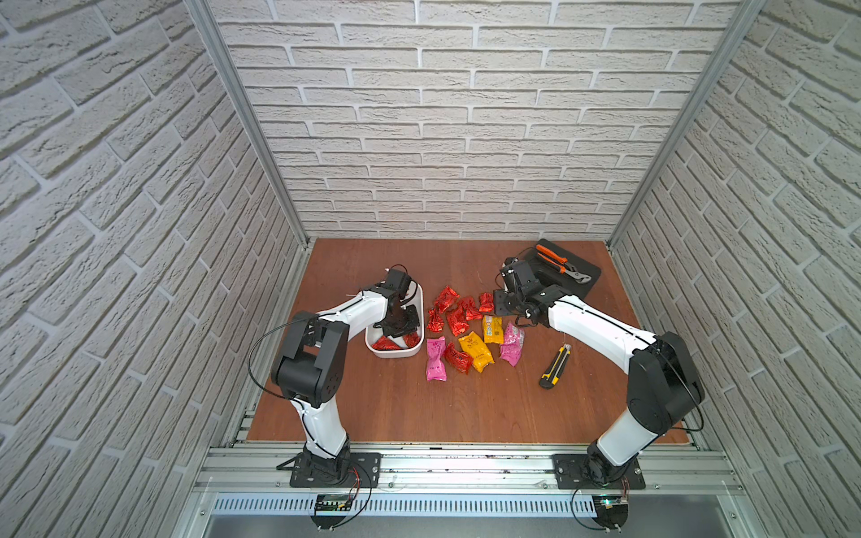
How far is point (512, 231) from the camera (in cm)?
124.6
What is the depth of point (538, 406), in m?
0.858
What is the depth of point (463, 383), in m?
0.892
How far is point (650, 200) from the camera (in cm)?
106.1
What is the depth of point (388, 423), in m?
0.828
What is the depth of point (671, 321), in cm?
96.0
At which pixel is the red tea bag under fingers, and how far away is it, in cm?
(467, 304), 102.1 cm
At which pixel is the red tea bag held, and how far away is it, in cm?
(434, 323), 98.1 cm
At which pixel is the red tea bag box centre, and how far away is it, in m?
(456, 318), 0.987 m
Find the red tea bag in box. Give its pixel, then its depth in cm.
(446, 297), 103.6 cm
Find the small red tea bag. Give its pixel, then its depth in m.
(463, 362), 0.892 m
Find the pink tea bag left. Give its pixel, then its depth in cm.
(436, 365), 87.4 cm
